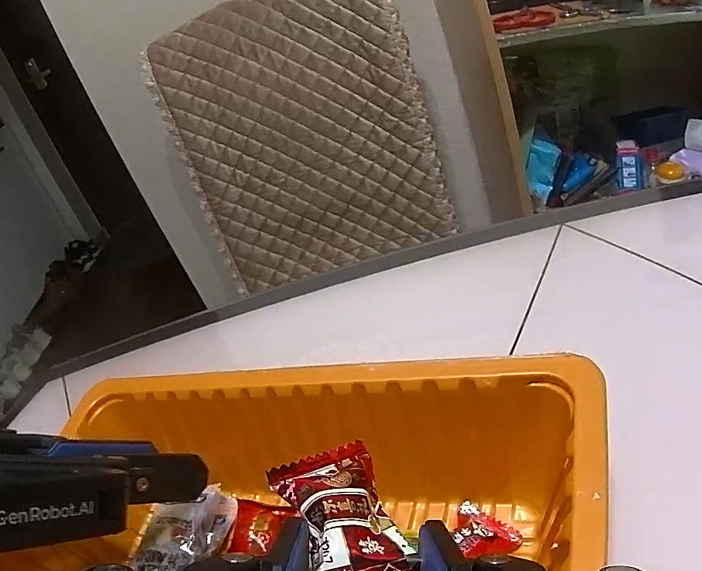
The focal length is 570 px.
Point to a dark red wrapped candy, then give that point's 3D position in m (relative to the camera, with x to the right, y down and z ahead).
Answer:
(342, 518), at (-0.002, 0.059, 0.140)

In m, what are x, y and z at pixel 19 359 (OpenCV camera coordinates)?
(-1.399, 0.255, 2.147)

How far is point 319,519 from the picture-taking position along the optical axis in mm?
140

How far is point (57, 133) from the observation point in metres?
2.75

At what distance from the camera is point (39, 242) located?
103.24 inches

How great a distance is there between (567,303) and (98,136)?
291.8 centimetres

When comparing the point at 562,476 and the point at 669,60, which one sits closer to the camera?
the point at 562,476

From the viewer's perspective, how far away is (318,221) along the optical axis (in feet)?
3.45

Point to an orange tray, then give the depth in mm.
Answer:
[333, 373], 250 mm

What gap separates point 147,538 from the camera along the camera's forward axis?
0.26 metres

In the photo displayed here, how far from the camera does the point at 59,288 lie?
253.4 cm

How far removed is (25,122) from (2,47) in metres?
0.45

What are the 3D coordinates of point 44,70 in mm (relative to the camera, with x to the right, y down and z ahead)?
(-1555, -1174, 2554)

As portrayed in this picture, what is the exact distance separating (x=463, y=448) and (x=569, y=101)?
3.495ft

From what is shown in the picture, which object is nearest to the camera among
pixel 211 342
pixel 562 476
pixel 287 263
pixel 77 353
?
pixel 562 476

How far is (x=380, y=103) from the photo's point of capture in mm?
940

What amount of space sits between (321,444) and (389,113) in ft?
2.56

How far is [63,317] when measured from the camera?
8.013ft

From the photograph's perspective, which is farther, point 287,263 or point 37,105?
point 37,105
